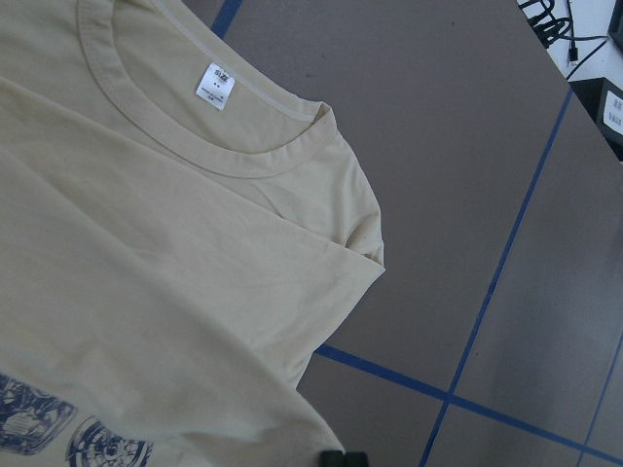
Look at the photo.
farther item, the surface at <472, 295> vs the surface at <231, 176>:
surface at <472, 295>
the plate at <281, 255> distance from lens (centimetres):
no plate in view
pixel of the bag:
not visible
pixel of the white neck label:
<215, 85>
